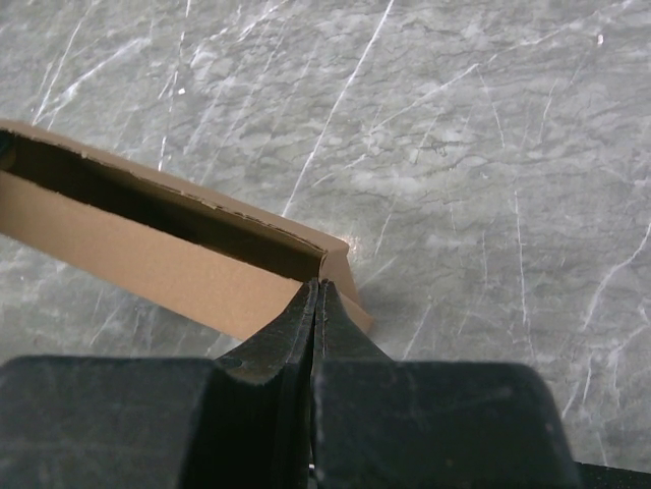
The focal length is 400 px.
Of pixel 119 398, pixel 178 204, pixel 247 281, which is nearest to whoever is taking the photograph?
pixel 119 398

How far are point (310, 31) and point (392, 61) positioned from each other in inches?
3.03

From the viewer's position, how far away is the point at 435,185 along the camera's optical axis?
0.284m

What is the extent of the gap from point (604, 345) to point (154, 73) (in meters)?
0.412

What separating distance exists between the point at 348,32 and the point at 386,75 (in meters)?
0.053

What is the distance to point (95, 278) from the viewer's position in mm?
335

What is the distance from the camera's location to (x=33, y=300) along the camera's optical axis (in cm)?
34.6

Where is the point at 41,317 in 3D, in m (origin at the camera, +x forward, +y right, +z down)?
(0.340, -0.251, 0.065)

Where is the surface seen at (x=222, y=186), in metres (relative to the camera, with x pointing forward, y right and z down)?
(0.323, -0.089, -0.044)

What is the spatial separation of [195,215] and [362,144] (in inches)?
5.71

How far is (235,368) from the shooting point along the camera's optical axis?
2.80 inches

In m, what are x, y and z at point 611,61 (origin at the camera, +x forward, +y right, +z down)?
(0.273, 0.192, -0.124)

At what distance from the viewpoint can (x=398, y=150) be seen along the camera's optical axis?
0.296 metres

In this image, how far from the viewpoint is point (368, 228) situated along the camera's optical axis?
29.0 centimetres

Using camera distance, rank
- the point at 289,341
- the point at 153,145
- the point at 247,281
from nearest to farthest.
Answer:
the point at 289,341
the point at 247,281
the point at 153,145

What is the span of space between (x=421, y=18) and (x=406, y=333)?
9.49 inches

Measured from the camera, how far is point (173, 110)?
0.349 m

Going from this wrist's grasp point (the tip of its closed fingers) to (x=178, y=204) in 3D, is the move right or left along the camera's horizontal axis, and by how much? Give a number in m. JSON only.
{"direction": "left", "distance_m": 0.075}

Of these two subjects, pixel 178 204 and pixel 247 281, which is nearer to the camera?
pixel 247 281

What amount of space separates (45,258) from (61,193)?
0.563 ft

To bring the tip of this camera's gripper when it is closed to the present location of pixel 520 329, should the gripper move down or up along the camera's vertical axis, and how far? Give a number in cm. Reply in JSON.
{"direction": "down", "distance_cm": 3.8}

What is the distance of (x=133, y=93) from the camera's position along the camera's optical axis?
362 mm

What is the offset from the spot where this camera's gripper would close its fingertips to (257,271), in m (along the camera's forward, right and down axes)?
(0.008, -0.024, -0.007)

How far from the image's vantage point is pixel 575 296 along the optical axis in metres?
0.251

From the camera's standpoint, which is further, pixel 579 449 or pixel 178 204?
pixel 579 449

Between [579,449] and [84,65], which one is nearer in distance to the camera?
[579,449]

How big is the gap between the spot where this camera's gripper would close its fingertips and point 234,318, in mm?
37
